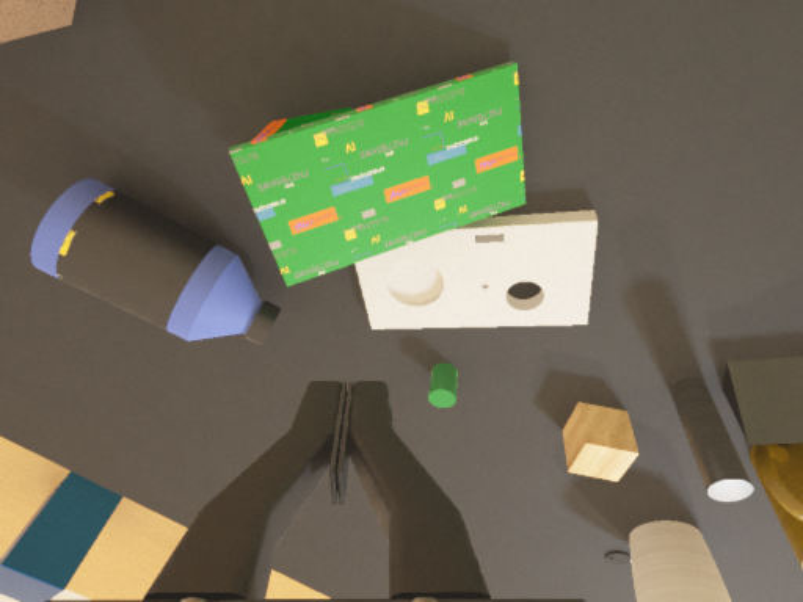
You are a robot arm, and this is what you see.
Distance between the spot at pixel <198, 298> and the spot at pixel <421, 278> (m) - 0.14 m
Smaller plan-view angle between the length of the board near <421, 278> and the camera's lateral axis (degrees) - 9°
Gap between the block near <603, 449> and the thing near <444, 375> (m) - 0.10 m
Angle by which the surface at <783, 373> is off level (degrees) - 59°
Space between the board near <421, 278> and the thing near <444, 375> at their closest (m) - 0.05 m
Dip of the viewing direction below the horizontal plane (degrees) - 51°
